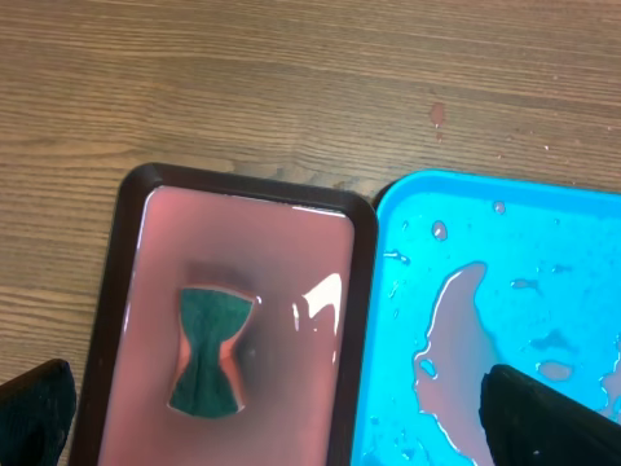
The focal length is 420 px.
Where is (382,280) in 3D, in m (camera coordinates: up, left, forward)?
(-0.037, -0.056, 0.339)

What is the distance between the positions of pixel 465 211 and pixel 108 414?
321mm

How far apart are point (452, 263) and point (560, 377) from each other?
123mm

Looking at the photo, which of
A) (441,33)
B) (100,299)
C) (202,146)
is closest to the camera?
(100,299)

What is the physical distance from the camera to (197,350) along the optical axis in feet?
0.962

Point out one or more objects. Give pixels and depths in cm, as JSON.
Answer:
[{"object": "dark red tray", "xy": [277, 427], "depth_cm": 31.5}, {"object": "sponge", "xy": [208, 352], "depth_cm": 29.4}]

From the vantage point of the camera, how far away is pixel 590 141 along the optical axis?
0.376 meters

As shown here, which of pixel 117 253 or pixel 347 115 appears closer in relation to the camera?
pixel 117 253

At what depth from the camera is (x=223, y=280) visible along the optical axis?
1.062 ft

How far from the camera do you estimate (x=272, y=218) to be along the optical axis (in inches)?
13.11

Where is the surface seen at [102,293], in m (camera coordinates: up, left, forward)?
(-0.045, 0.154, 0.300)

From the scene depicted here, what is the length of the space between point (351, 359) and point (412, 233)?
0.111 metres

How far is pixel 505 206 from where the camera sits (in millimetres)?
357

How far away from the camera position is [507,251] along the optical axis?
353 mm

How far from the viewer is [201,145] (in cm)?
33.9

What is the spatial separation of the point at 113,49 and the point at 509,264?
1.226 ft

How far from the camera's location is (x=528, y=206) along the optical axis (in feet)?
1.180

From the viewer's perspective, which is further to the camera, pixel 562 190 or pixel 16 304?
pixel 562 190
